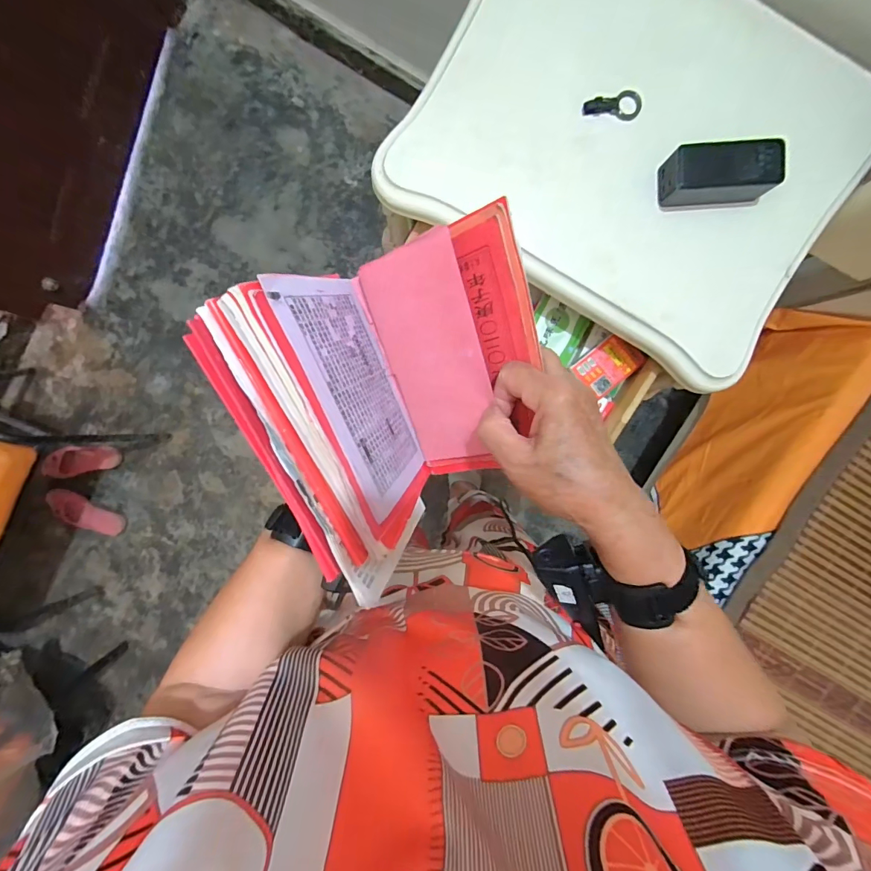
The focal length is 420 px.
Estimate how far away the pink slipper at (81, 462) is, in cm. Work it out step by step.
Opposite edges: (40, 467), (121, 455)
Physical size across the line of sight ≈ 23.3 cm
Size in pixels = sqrt((121 - 40)^2 + (467 - 455)^2) = 82 px
Distance = focal length * physical size / size in pixels = 420 * 23.3 / 82 = 119.3 cm
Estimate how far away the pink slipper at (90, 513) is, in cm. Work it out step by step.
Opposite edges: (46, 496), (122, 531)
Physical size across the line of sight ≈ 24.3 cm
Size in pixels = sqrt((122 - 46)^2 + (531 - 496)^2) = 84 px
Distance = focal length * physical size / size in pixels = 420 * 24.3 / 84 = 121.5 cm
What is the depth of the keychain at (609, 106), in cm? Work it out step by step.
Opposite edges: (583, 103), (641, 110)
Physical size across the line of sight ≈ 7.6 cm
Size in pixels = sqrt((641 - 583)^2 + (110 - 103)^2) = 58 px
Distance = focal length * physical size / size in pixels = 420 * 7.6 / 58 = 55.0 cm
